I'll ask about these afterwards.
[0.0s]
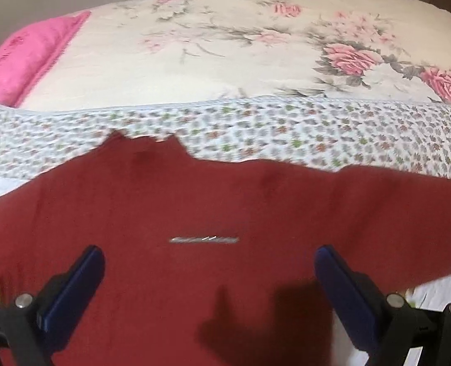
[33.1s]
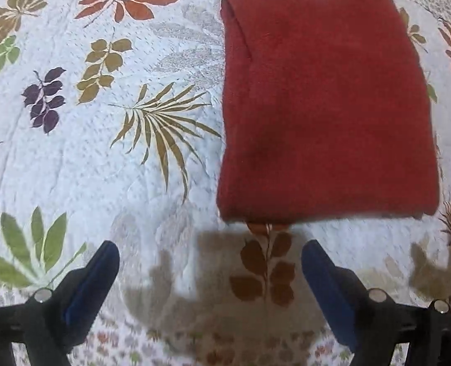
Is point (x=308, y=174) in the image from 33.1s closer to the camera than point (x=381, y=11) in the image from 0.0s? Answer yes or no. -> yes
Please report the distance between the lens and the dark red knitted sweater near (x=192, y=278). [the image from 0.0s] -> 27 centimetres
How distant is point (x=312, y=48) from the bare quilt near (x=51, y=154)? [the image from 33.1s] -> 26 centimetres
